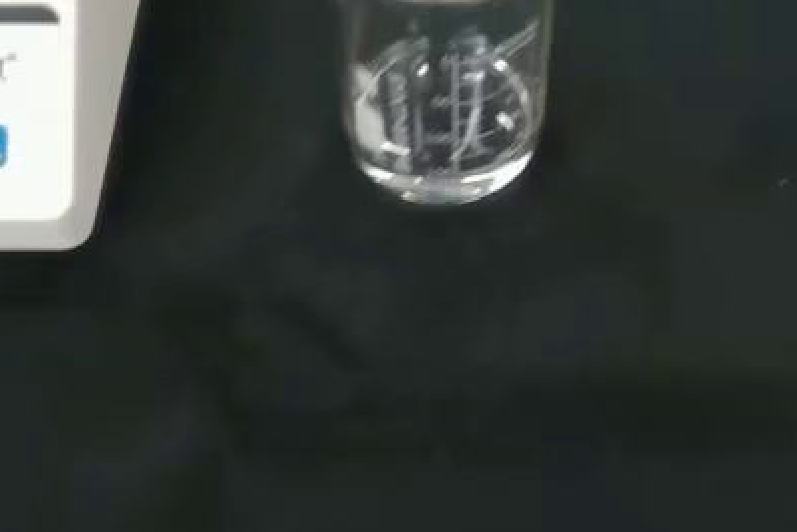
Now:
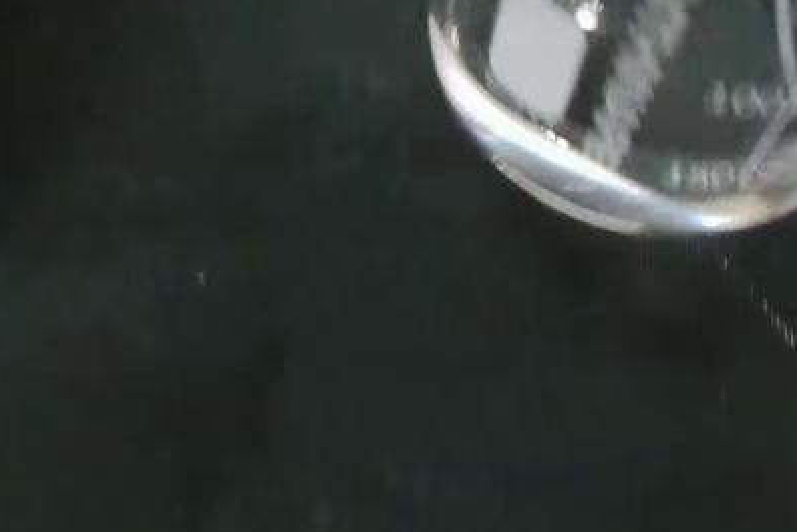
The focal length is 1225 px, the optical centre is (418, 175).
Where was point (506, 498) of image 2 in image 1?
[361, 302]
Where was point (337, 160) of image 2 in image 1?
[290, 170]
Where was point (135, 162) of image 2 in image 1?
[198, 169]
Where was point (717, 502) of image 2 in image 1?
[443, 303]
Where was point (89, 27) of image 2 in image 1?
[170, 106]
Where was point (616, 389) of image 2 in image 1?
[407, 263]
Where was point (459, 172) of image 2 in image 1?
[345, 177]
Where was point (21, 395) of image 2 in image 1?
[156, 265]
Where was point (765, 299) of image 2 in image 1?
[469, 230]
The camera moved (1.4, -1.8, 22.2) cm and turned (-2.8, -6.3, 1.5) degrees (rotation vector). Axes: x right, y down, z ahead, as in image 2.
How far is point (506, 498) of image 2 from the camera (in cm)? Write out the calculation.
In image 1: (361, 302)
Lens distortion: small
Corrected for the turn = (361, 302) rotated by (2.8, 6.3, -1.5) degrees = (498, 241)
Shift in y = 241 - 498 = -257 px
Pixels from centre = 241 - 175 = 66 px
Depth = (focal length * move down - pixels from centre * move ahead) / shift = (1225 * (-1.8) - 66 * 22.2) / (-257) = (-2205 - 1465.2) / (-257) = -3670.2 / (-257) = 14.3 cm
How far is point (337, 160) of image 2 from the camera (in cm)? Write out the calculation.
In image 1: (290, 170)
Lens distortion: small
Corrected for the turn = (290, 170) rotated by (2.8, 6.3, -1.5) degrees = (424, 112)
Shift in x = 424 - 337 = 87 px
Pixels from centre = 424 - 418 = 6 px
Depth = (focal length * move right - pixels from centre * move ahead) / shift = (1225 * 1.4 - 6 * 22.2) / 87 = (1715 - 133.2) / 87 = 1581.8 / 87 = 18.2 cm
